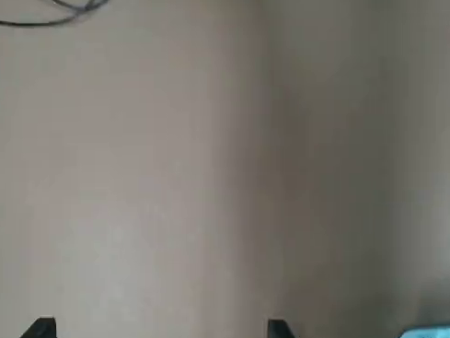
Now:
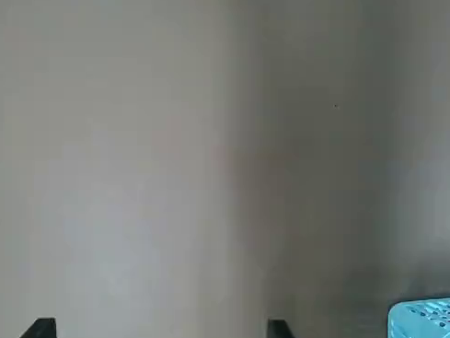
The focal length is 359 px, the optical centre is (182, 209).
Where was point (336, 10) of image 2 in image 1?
[343, 48]
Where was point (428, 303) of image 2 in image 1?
[438, 331]
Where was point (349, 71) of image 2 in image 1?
[356, 105]
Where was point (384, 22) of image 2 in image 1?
[389, 59]
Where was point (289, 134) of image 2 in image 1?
[299, 165]
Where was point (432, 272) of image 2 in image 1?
[440, 299]
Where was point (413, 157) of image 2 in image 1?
[420, 187]
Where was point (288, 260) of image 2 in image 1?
[298, 286]
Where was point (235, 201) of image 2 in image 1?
[246, 228]
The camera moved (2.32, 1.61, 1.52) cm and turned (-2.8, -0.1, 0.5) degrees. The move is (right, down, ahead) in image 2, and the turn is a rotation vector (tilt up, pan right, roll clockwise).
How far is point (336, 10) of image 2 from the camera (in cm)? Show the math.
Same point in image 1: (343, 48)
Lens distortion: small
Without the rotation = (343, 48) rotated by (2.8, 0.1, -0.5) degrees = (346, 25)
Disparity in y = 25 - 10 = 15 px
Pixels from centre = 25 - 209 = -184 px
Depth = (focal length * move down - pixels from centre * move ahead) / disparity = (359 * 1.61 - (-184) * 1.52) / 15 = (577.99 - (-279.68)) / 15 = 857.67 / 15 = 57.2 cm
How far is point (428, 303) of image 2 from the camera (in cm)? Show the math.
Same point in image 1: (438, 331)
Lens distortion: small
Without the rotation = (438, 331) rotated by (2.8, 0.1, -0.5) degrees = (436, 310)
Disparity in x = 436 - 428 = 8 px, too small to triangulate
Estimated depth ~ 60.8 cm
